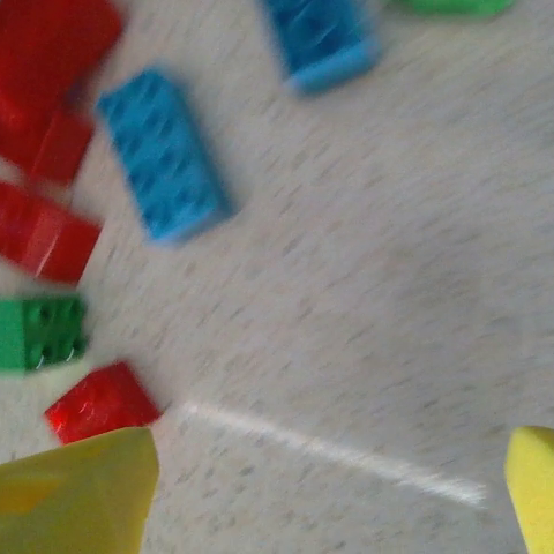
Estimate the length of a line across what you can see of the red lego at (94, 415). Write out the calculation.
Real size ≈ 4.2 cm
Opposite edges: (59, 439), (141, 384)
Size in the image = √((141 − 59)² + (439 − 384)²) = 99 px
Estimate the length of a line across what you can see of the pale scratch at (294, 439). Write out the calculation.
Real size ≈ 12.9 cm
Opposite edges: (180, 405), (484, 497)
Size in the image = √((484 − 180)² + (497 − 405)²) = 318 px
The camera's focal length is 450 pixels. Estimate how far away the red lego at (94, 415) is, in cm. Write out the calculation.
Distance from the camera = focal length × real size / size in the image = 450 × 4.2 / 99 = 19.1 cm
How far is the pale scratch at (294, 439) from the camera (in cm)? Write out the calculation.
Distance from the camera = focal length × real size / size in the image = 450 × 12.9 / 318 = 18.3 cm
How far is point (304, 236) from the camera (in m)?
0.18
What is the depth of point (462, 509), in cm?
17.1
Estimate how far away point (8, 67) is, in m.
0.16
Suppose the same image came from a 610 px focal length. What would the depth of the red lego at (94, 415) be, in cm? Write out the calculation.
Distance from the camera = focal length × real size / size in the image = 610 × 4.2 / 99 = 25.9 cm
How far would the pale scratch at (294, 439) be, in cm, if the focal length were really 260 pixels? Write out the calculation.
Distance from the camera = focal length × real size / size in the image = 260 × 12.9 / 318 = 10.5 cm
